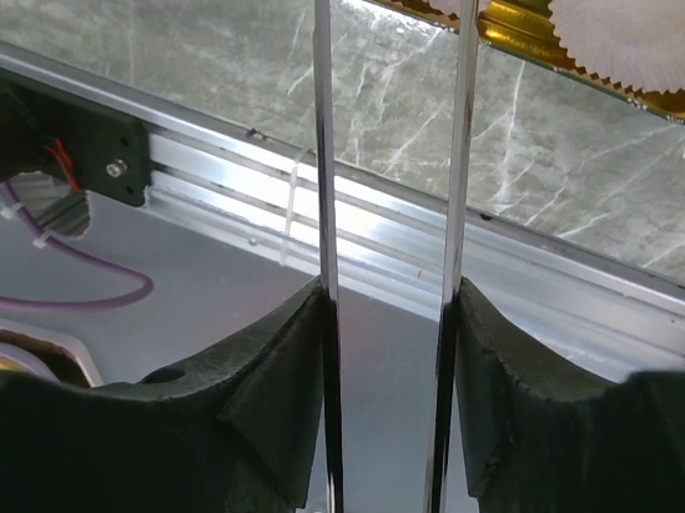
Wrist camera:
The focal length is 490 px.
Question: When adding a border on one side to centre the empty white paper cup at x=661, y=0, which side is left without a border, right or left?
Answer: Left.

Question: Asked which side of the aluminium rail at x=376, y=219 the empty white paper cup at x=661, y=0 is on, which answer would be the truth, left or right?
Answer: Right.

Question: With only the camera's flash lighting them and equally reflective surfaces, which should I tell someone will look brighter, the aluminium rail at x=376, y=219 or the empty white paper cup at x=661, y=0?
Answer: The empty white paper cup.

